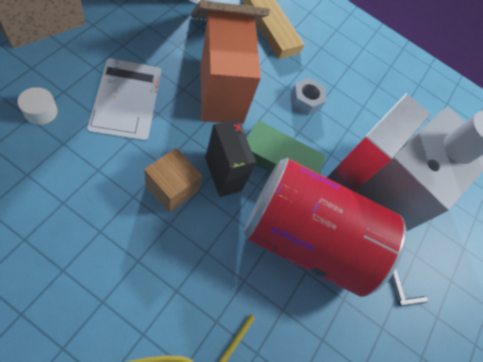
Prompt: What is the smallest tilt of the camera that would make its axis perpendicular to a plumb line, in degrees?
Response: 63

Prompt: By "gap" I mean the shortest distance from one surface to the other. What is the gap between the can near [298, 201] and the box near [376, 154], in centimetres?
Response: 0.9

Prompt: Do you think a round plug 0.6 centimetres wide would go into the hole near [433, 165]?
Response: Yes.

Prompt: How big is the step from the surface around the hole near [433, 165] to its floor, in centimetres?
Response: 0.9

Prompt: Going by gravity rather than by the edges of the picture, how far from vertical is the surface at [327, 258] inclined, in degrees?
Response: 32

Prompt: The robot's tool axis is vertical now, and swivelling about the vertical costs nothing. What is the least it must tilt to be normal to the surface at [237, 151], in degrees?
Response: 0

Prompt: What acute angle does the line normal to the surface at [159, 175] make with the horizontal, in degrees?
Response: 90

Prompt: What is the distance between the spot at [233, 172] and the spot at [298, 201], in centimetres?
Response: 5.7

